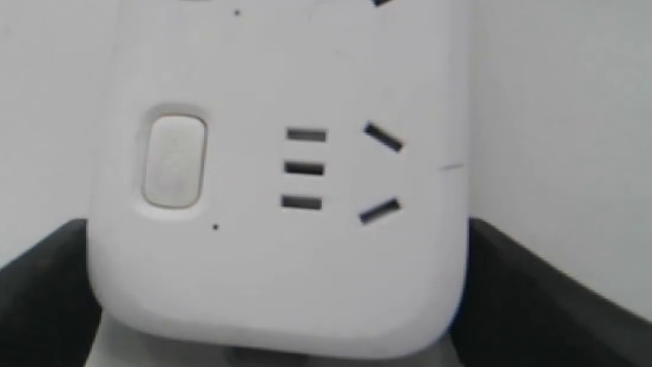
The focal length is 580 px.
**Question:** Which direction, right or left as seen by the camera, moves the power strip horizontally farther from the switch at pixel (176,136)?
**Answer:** Right.

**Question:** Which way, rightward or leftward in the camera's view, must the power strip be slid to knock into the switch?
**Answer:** Leftward.

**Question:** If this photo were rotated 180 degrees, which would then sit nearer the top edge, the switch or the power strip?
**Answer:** The power strip.

